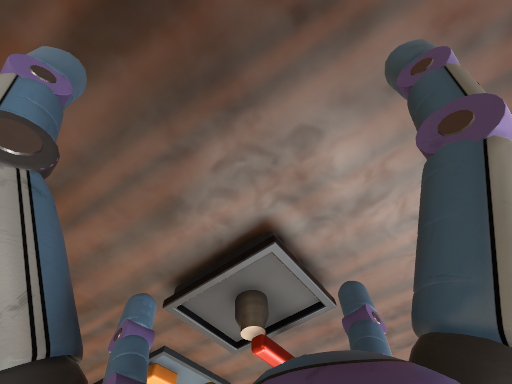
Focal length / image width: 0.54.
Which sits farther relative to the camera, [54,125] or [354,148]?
[354,148]

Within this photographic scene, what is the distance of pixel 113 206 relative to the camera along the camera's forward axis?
23.4 cm

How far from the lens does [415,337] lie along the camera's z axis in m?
0.365

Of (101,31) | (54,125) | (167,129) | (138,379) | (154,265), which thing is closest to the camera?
(54,125)

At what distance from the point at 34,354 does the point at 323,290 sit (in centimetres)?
25.4

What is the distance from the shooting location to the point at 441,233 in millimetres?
61

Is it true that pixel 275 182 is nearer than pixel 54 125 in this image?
No

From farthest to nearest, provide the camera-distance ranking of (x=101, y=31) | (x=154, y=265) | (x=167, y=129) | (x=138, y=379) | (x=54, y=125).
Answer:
(x=154, y=265), (x=167, y=129), (x=101, y=31), (x=138, y=379), (x=54, y=125)

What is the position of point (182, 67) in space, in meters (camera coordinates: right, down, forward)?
(-0.047, -0.080, 0.182)

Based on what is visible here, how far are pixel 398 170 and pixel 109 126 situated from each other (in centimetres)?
22.3

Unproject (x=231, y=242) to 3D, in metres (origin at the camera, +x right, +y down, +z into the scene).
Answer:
(-0.023, 0.047, 0.262)

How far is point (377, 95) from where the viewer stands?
0.199 m

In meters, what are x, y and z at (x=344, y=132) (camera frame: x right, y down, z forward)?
(0.066, -0.044, 0.212)

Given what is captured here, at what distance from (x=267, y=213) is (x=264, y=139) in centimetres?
6.8

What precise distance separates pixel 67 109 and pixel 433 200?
0.218 meters

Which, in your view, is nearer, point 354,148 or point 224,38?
point 224,38

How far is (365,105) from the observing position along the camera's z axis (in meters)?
0.202

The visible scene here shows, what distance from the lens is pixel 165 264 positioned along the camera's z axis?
0.272 meters

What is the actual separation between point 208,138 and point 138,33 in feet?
0.250

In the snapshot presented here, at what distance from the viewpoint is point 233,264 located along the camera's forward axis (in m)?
0.244

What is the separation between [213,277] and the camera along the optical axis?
0.249 metres

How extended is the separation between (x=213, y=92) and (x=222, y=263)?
0.152m

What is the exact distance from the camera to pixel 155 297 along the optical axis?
0.296 m
